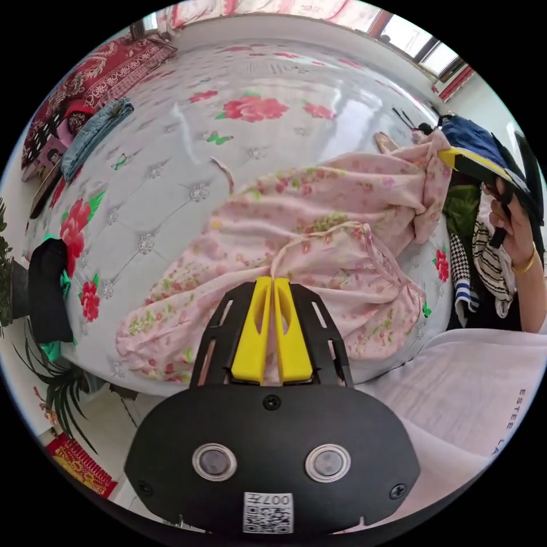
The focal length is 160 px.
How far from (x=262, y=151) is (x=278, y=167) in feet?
0.157

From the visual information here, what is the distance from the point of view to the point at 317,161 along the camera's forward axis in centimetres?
23.9

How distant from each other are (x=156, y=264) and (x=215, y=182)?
6.16 inches

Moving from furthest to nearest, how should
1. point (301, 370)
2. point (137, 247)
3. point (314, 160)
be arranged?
point (314, 160)
point (137, 247)
point (301, 370)

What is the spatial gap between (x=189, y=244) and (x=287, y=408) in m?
0.235

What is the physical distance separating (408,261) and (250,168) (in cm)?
33.3

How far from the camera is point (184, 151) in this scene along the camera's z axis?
218 millimetres

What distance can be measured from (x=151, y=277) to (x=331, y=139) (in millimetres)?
424

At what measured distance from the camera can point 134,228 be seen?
0.201 metres

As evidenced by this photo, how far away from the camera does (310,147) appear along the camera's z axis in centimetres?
24.1

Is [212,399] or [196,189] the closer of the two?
[212,399]

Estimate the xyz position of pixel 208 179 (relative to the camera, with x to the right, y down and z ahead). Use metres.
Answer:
(-0.109, -0.160, 0.220)

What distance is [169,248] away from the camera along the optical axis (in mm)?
207

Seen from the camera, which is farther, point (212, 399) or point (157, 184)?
point (157, 184)

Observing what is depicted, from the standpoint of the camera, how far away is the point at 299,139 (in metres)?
0.241

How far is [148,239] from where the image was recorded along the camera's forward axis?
0.204 metres

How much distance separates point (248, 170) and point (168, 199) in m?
0.141

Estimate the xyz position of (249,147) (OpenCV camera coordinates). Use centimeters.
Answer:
(-4.6, -23.5, 23.0)

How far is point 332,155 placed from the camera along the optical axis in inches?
9.63

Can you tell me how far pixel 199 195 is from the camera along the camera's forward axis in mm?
217

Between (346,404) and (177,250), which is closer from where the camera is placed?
(346,404)

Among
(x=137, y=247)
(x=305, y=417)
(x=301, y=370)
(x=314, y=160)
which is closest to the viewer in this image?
(x=305, y=417)

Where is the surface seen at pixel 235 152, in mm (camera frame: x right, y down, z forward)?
(-70, -220, 227)
